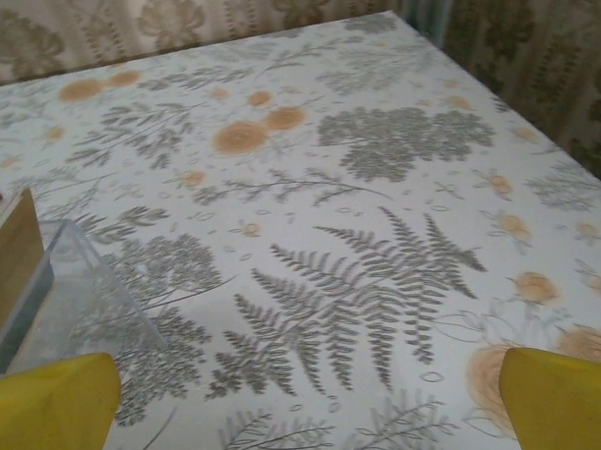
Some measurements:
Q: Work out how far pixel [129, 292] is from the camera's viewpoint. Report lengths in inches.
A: approximately 8.4in
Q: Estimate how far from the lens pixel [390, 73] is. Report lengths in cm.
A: approximately 34.7cm
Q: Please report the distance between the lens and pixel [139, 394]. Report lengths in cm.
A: approximately 17.7cm
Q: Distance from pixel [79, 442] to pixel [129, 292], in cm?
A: approximately 14.2cm
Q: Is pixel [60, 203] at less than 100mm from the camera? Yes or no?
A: no
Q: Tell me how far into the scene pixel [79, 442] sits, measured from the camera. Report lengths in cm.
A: approximately 8.0cm
